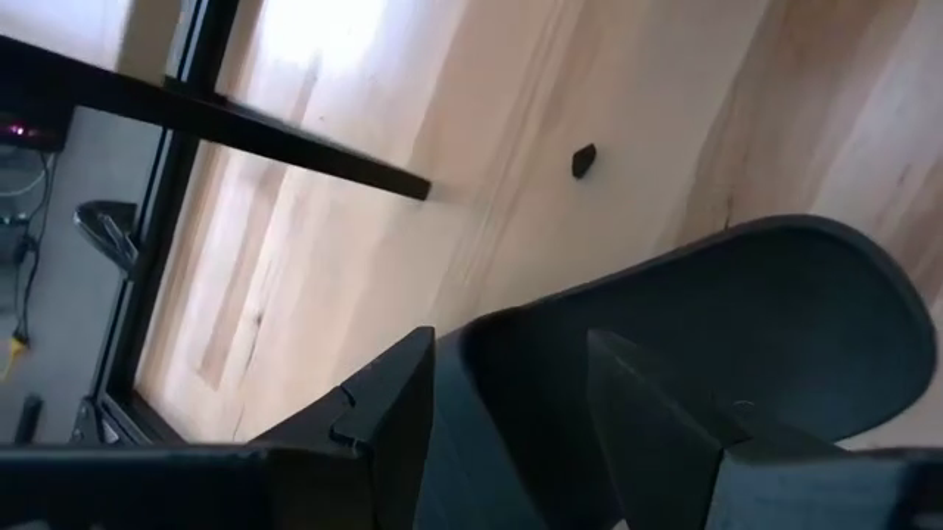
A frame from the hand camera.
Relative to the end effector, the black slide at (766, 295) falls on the right.
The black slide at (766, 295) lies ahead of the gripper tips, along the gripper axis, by six centimetres.
